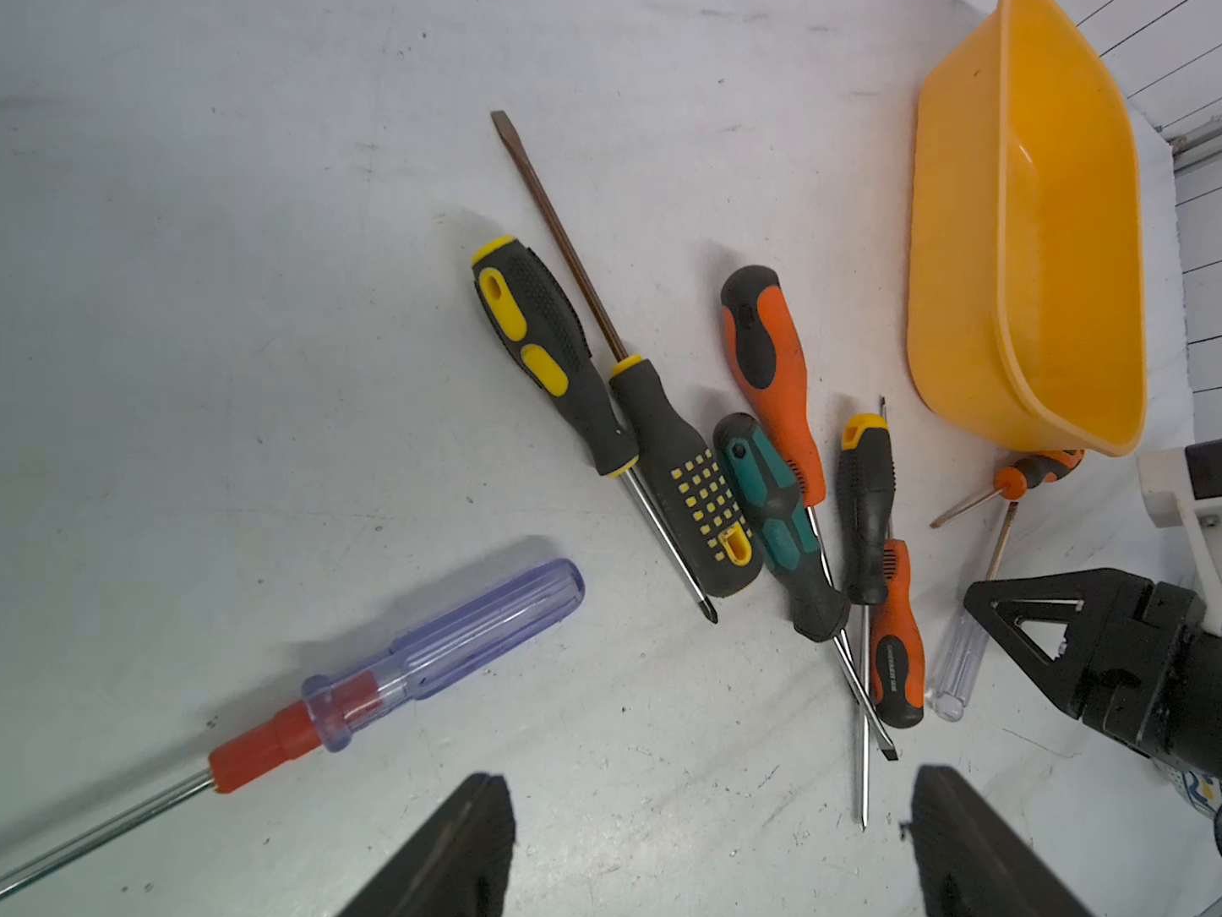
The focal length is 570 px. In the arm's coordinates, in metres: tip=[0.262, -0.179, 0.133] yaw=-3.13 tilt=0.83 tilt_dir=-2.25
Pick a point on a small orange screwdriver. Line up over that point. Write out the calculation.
Small orange screwdriver: pixel (1042, 468)
Going straight down, the gripper lands at: (488, 670)
Gap right in the picture ~ 0.332 m
Gap up in the picture ~ 0.084 m
Picture right, in the arm's axes = (cos(yaw), sin(yaw)) = (cos(-3.13), sin(-3.13)) = (-1.000, -0.012)
Picture up, in the arm's axes = (-sin(yaw), cos(yaw)) = (0.012, -1.000)
Move = gap right * picture right + gap up * picture up = 0.332 * (-1.000, -0.012) + 0.084 * (0.012, -1.000) = (-0.331, -0.088) m
New position = tip + move = (0.262, -0.179) + (-0.331, -0.088) = (-0.069, -0.267) m
Distance to move = sqrt((-0.331)**2 + (-0.088)**2) = 0.342 m
Already lined up (within 0.02 m)? 0.342 >= 0.02, so no
